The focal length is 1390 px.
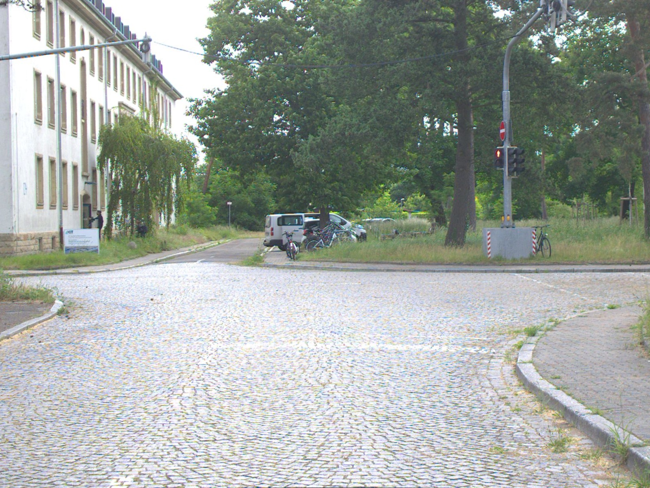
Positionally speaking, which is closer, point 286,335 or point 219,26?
point 286,335

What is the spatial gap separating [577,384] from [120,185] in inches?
2608

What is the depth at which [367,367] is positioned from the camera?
1434 cm

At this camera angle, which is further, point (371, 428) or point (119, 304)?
point (119, 304)

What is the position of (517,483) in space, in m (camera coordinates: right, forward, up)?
(1.13, 8.17, -1.39)

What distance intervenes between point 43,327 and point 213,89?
41917 mm

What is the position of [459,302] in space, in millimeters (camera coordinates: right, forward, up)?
(2367, 24433, -1025)

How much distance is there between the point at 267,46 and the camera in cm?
6271

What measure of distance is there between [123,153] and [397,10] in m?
28.6

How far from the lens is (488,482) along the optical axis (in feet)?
26.6

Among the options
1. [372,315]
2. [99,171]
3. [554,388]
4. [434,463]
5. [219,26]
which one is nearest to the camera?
[434,463]

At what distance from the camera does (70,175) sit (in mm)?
61926

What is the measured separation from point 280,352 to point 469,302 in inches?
363

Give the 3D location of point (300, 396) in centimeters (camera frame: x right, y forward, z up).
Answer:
(-21, 1201, -130)

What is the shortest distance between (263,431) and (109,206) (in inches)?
2524

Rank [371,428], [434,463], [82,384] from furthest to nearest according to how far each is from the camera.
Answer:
1. [82,384]
2. [371,428]
3. [434,463]

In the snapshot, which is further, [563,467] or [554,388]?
[554,388]

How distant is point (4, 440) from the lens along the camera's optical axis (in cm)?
990

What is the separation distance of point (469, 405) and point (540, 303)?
41.5ft

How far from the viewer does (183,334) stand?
18.4 meters

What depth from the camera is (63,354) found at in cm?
1630

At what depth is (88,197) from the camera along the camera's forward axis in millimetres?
67289

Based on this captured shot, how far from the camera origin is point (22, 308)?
23.3 m
